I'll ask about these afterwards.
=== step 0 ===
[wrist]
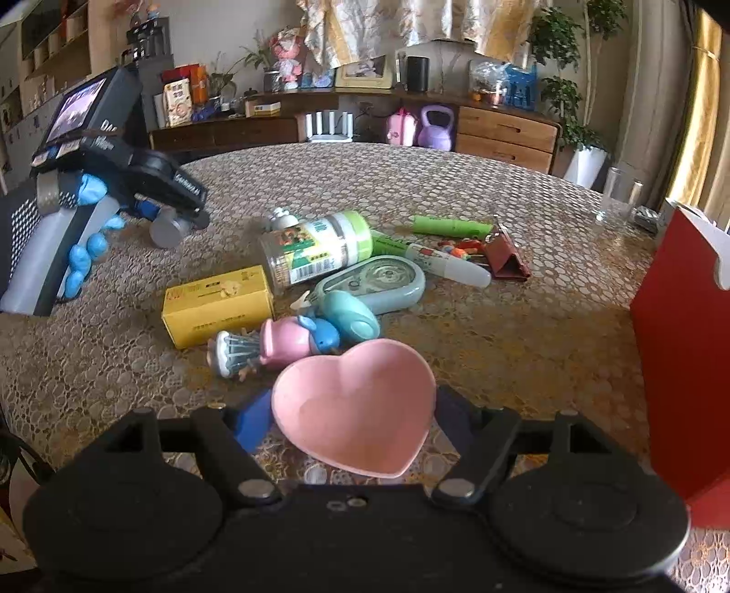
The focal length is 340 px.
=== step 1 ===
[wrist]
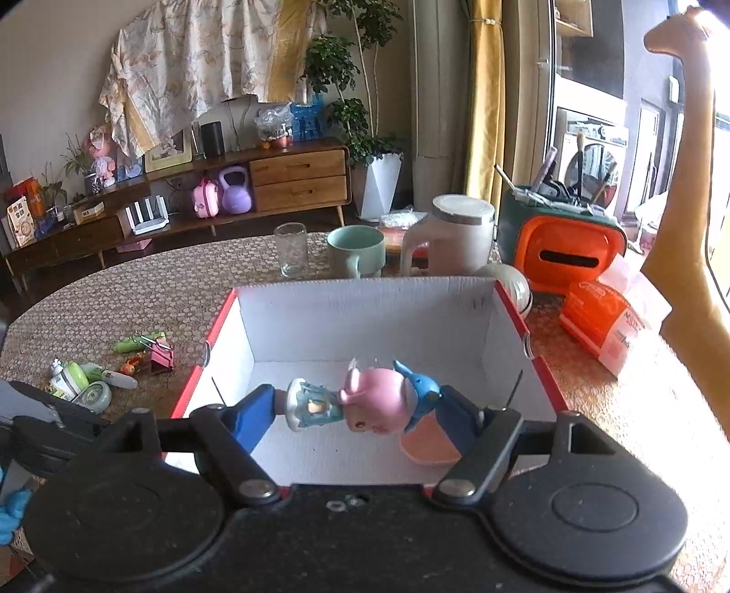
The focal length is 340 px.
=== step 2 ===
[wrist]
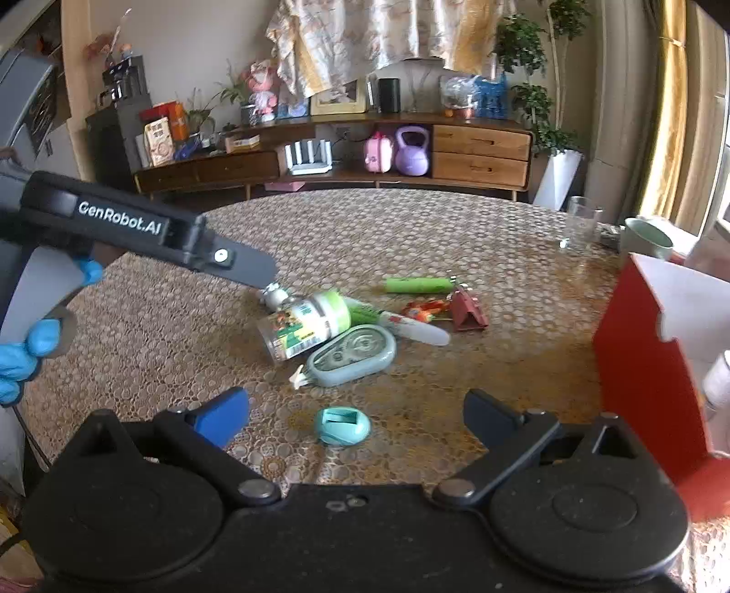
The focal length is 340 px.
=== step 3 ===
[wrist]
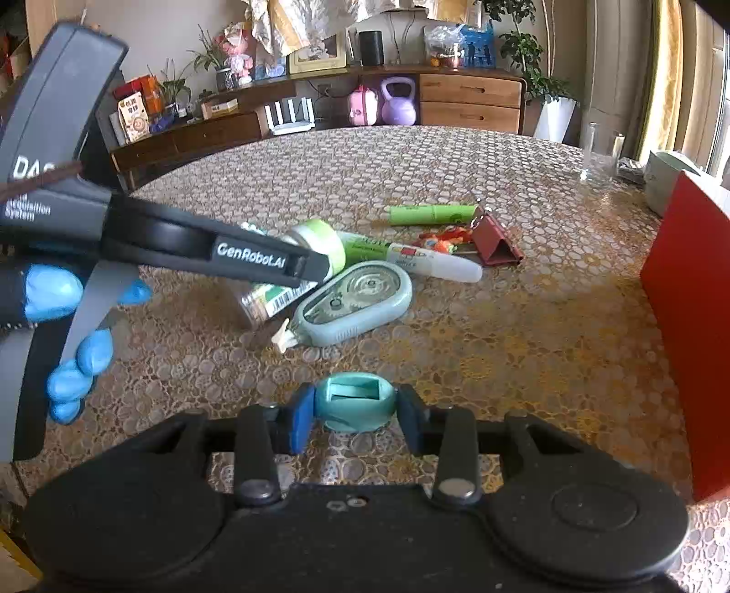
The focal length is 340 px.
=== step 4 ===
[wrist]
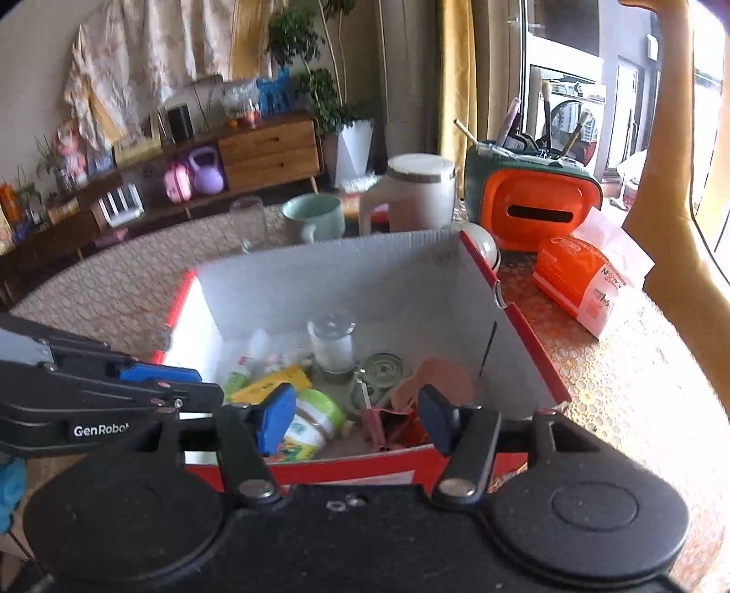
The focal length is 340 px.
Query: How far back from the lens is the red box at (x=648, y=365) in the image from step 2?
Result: I'd estimate 174 mm.
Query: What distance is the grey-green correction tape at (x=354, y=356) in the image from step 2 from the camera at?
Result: Maybe 286 mm.
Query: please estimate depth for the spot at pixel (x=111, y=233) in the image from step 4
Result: Roughly 1552 mm from the viewpoint.
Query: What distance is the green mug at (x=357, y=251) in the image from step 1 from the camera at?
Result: The camera is 447 mm from the green mug at (x=357, y=251) in the image from step 1.
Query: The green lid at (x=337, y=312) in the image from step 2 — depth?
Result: About 297 mm.
